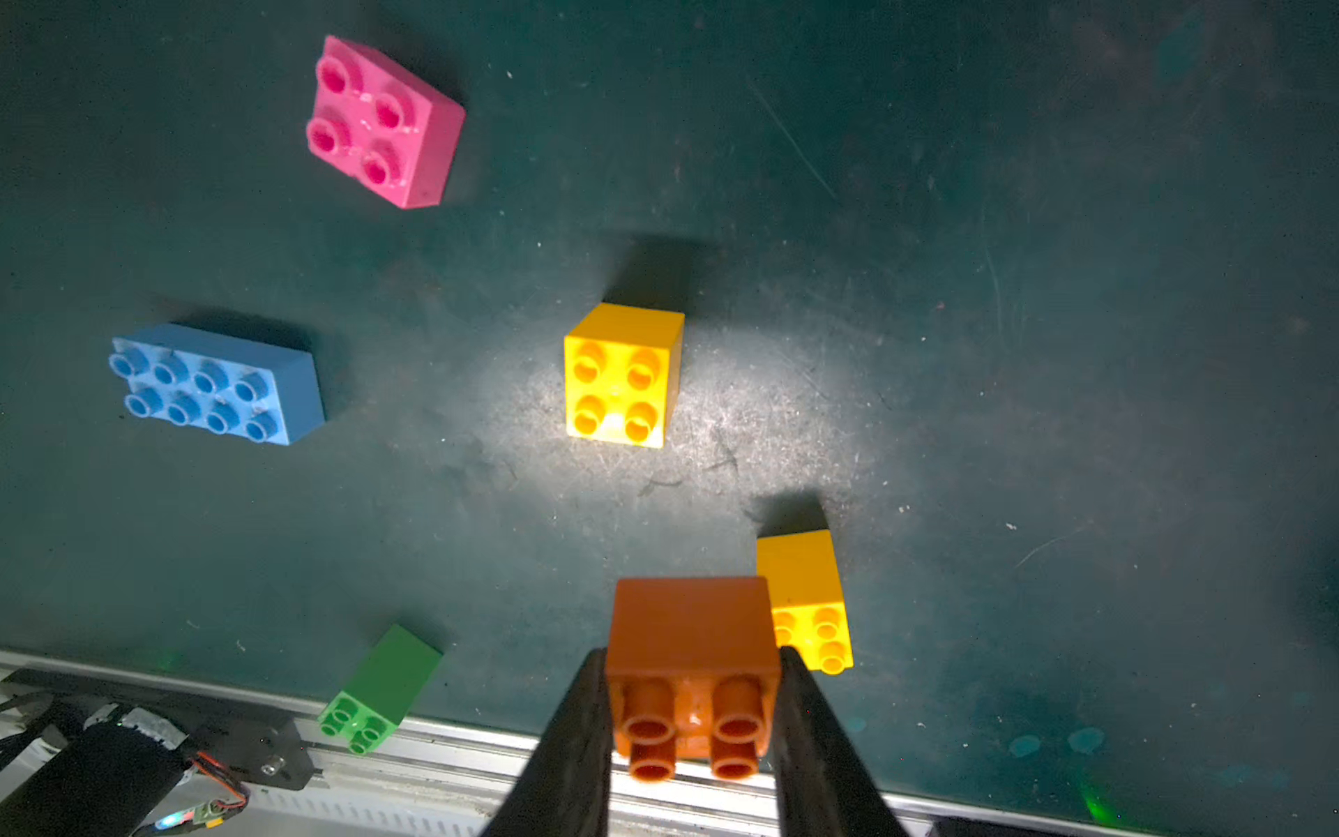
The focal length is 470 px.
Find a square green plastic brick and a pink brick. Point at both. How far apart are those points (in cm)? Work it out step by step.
Square green plastic brick: at (365, 716), depth ≈ 23.5 cm
Pink brick: at (383, 129), depth ≈ 14.1 cm
Gap in the image plane ≈ 23.2 cm
Depth gap = 23.5 − 14.1 = 9.4 cm
Straight-line distance = √(gap in the image plane² + depth gap²) = √(23.2² + 9.4²) = 25.0 cm
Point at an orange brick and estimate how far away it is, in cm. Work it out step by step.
Position in the image: (694, 660)
Edge pixels: (607, 680), (780, 677)
Span in pixels = √((780 − 607)² + (680 − 677)²) = 173 px
Physical span ≈ 3.0 cm
Distance from the camera = focal length × physical span / span in pixels = 470 × 3.0 / 173 = 8.2 cm
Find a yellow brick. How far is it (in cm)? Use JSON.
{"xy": [625, 347], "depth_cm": 14.1}
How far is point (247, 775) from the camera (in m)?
0.323
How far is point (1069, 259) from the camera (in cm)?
15.1
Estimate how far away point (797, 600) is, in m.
0.175
